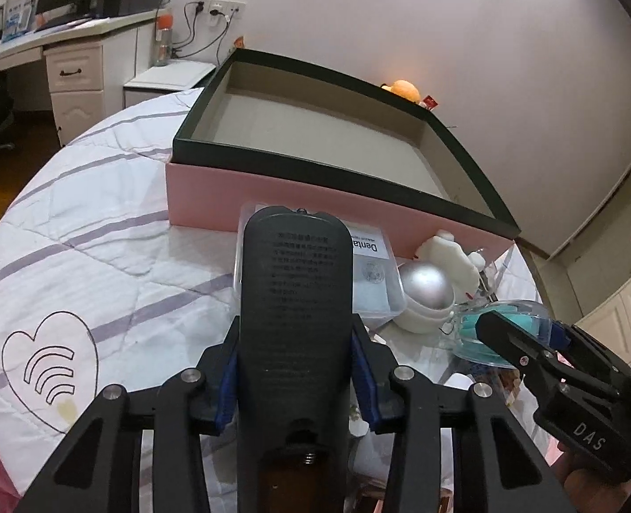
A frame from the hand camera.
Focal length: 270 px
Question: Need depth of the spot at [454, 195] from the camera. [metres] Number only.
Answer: 0.289

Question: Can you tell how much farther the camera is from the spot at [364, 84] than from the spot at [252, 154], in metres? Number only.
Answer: 0.177

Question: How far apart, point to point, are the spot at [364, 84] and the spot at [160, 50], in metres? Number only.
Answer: 1.157

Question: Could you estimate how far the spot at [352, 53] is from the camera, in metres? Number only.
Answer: 1.036

